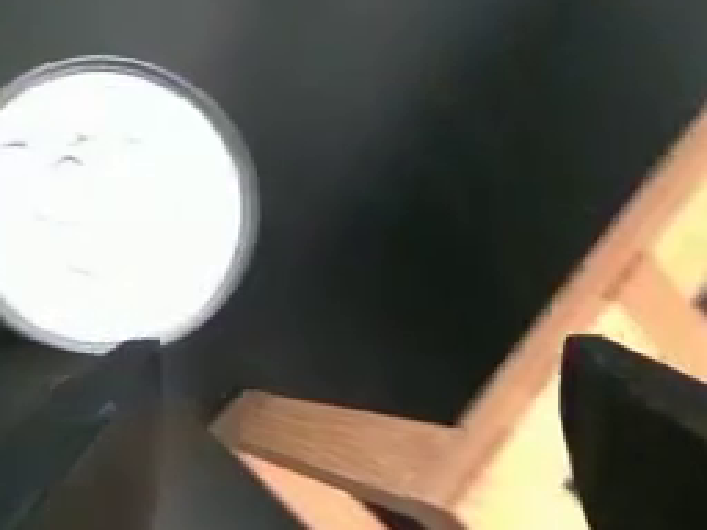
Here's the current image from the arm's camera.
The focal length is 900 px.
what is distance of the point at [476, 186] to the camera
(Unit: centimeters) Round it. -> 38 centimeters
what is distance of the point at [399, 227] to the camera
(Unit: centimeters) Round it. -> 36 centimeters
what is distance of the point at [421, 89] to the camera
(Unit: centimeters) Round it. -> 37 centimeters
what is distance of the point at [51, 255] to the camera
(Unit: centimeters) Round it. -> 25 centimeters
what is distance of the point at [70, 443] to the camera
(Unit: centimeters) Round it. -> 8 centimeters
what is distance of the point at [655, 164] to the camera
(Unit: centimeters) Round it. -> 43 centimeters
